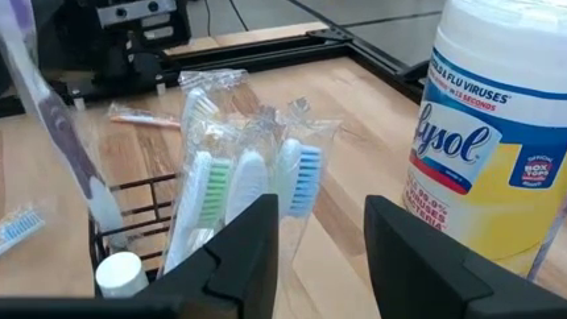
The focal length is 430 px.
Operator: If this photo were mirrored left to right, would the white cylindrical canister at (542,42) end up on the left half?
(1) no (2) yes
Robot: (2)
Operator: If the white cylindrical canister swapped spots with whatever lies at the centre of the frame, would the white cylindrical canister head right or left?
(1) left (2) right
Robot: (1)
